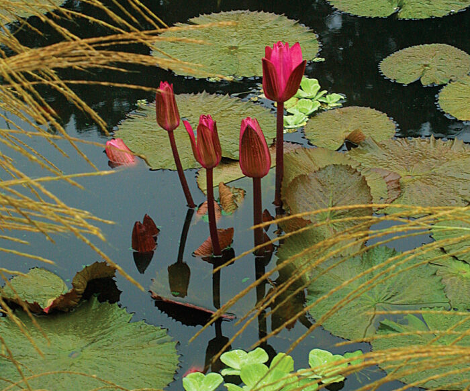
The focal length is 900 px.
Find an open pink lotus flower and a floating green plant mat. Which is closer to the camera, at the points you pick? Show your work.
Open pink lotus flower: pixel (282, 71), depth ≈ 153.1 cm
Floating green plant mat: pixel (235, 41), depth ≈ 220.8 cm
Compare the depths: 153.1 < 220.8
Answer: open pink lotus flower
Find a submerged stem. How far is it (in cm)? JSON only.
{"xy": [180, 171], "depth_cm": 166.7}
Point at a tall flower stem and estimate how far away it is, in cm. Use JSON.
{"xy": [278, 153], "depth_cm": 160.4}
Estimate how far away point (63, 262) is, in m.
1.596
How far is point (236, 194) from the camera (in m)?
1.707
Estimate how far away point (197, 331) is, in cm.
144.8
